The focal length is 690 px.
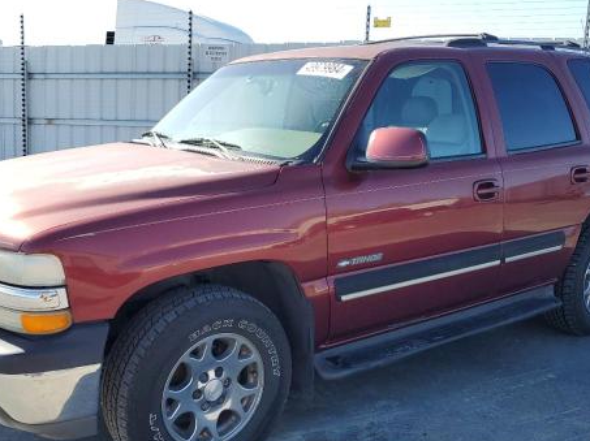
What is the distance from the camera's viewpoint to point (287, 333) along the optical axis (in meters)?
3.31

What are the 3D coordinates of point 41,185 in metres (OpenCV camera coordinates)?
(-1.12, -0.16, 3.03)

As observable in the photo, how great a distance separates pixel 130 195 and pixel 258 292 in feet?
2.64

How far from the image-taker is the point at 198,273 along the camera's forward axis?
3086mm

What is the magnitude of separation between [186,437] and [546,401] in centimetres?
212

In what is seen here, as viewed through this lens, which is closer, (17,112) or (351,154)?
(351,154)

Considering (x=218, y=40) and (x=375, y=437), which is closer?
(x=375, y=437)

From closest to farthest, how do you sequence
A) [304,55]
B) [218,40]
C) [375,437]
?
[375,437]
[304,55]
[218,40]

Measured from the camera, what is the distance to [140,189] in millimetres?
2910

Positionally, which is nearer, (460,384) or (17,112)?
(460,384)

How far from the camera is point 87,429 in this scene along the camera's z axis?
2.66 meters

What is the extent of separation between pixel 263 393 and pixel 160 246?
0.90 meters

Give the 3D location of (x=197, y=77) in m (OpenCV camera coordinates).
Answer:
(-1.71, -2.50, 12.09)

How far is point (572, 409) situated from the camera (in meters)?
3.80

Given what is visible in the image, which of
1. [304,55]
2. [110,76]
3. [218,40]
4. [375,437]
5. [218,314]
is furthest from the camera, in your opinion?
[218,40]

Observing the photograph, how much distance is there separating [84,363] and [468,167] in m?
2.34

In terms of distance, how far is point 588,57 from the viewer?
500 cm

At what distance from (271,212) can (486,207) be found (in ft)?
4.93

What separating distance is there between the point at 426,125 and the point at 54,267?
2.18 m

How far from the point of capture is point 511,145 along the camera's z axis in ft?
13.7

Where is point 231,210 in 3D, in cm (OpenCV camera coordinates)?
(-27, -4, 292)

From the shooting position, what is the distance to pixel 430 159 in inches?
146

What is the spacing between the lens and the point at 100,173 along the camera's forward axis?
323cm
